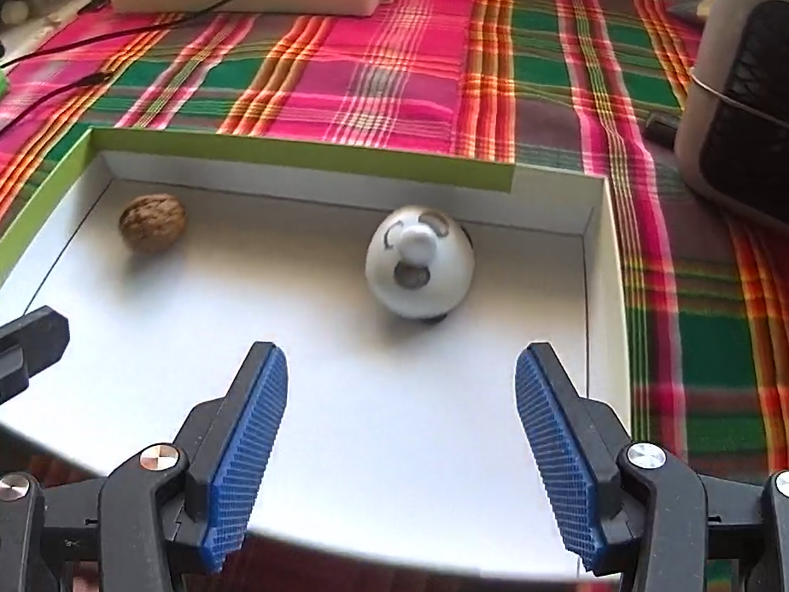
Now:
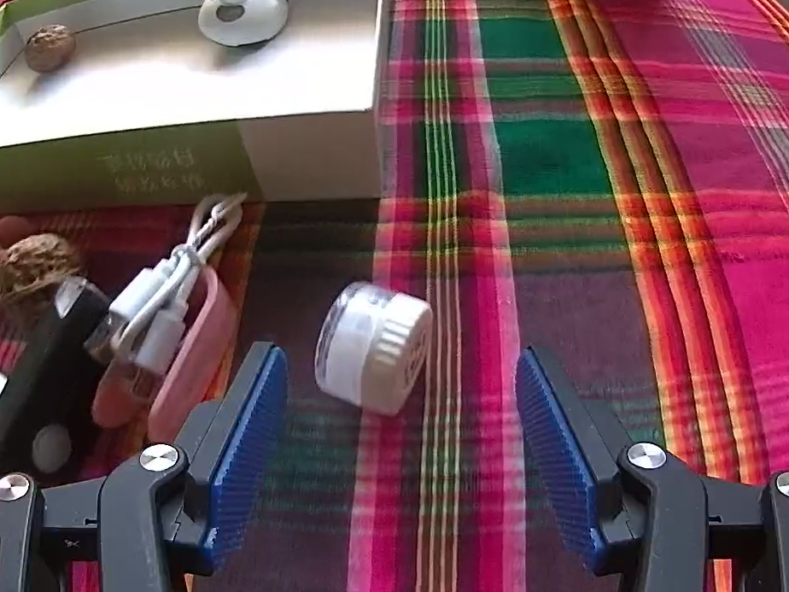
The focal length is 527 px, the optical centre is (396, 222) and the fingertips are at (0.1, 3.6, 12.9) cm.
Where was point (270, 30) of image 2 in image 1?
[453, 299]
